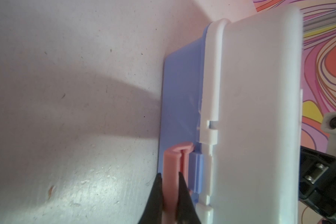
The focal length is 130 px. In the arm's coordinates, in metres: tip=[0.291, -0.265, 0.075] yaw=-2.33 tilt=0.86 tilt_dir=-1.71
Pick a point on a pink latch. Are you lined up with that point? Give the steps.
Pink latch: pixel (172, 161)
Spot straight below the gripper: (126, 158)
Offset right in the image ≈ -0.011 m, ignoring height (the point only appears right of the landing spot because of the viewpoint)
Offset up in the image ≈ 0.023 m, ignoring height (the point only appears below the landing spot because of the viewpoint)
Image right, in the arm's axes = (cos(yaw), sin(yaw)) = (cos(-2.33), sin(-2.33)) = (-0.688, -0.725)
Image up, in the arm's axes = (-sin(yaw), cos(yaw)) = (0.725, -0.688)
Move = offset right * image right + offset up * image up = -0.011 * (-0.688, -0.725) + 0.023 * (0.725, -0.688) = (0.024, -0.008) m
Goal = tip + move = (0.291, -0.265) + (0.024, -0.008) = (0.315, -0.273) m
Length of the move = sqrt(0.024^2 + (-0.008)^2) = 0.025 m
Lined up (within 0.02 m)? 0.025 >= 0.02, so no
